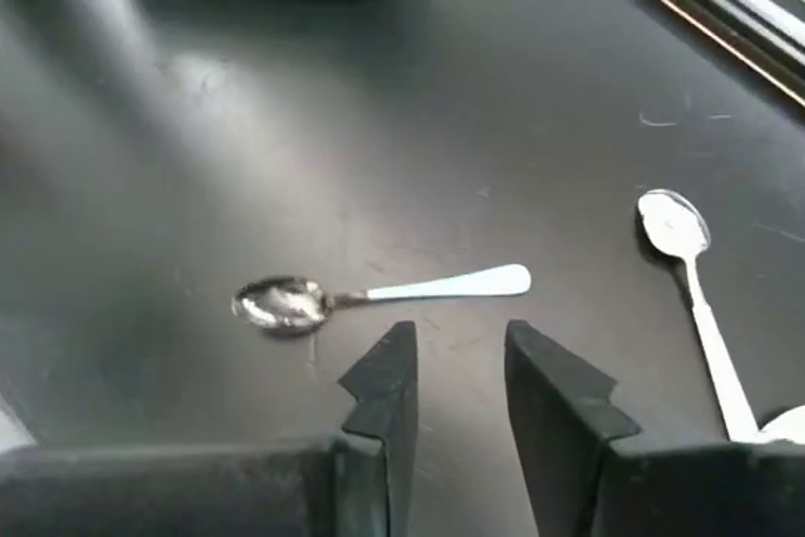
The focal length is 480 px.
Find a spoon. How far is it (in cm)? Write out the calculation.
Location: (677, 230)
Edge pixels: (660, 190), (758, 432)
Size in the image = √((758 - 660)² + (432 - 190)²) = 261 px
Physical size ≈ 14.9 cm
Depth = focal length · physical size / size in the image = 480 · 14.9 / 261 = 27.4 cm
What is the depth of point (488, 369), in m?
0.28
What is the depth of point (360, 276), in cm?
29.5
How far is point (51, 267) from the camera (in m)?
0.30
